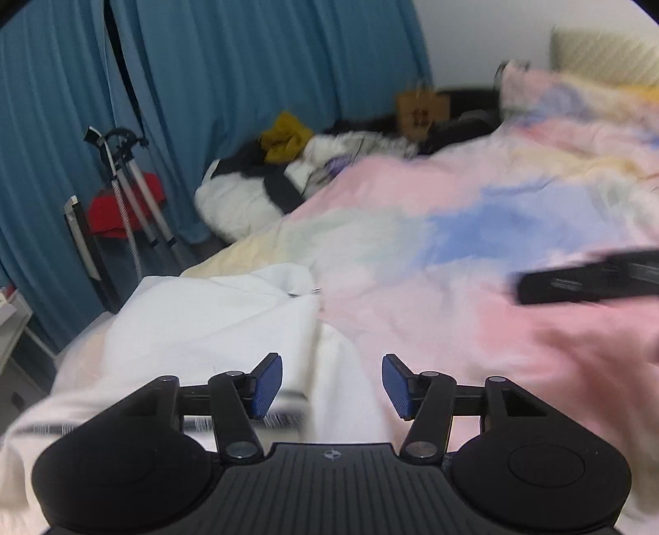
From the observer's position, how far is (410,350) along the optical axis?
301mm

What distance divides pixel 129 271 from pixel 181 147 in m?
0.625

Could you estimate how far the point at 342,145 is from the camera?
1.084m

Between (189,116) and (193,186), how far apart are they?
329 millimetres

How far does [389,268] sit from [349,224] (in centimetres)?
13.3

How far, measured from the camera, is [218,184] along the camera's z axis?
1101 mm

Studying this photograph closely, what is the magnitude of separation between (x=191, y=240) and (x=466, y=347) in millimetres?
1230

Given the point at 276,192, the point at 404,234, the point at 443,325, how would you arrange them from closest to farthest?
the point at 443,325
the point at 404,234
the point at 276,192

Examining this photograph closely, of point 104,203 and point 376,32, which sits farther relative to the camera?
point 376,32

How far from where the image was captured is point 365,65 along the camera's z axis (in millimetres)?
1295

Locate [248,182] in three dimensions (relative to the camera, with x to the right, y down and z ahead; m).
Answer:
(-0.303, -0.385, 1.060)

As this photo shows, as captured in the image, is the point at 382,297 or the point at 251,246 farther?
the point at 251,246

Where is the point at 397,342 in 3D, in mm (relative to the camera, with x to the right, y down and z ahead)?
(69, 57, 314)

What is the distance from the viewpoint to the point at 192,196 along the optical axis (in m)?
1.251

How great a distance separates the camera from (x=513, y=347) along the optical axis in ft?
0.852

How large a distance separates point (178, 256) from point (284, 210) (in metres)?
0.580

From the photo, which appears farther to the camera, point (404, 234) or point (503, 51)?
point (503, 51)

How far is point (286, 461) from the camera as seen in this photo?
0.057m

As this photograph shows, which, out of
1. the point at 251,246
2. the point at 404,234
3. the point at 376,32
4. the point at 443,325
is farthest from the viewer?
the point at 376,32

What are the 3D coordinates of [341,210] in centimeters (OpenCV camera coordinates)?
(1.9, -13.7, 54.1)

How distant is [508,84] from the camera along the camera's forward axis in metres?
0.840

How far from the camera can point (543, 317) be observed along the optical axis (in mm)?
269

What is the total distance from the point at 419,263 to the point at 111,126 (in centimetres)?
140.3
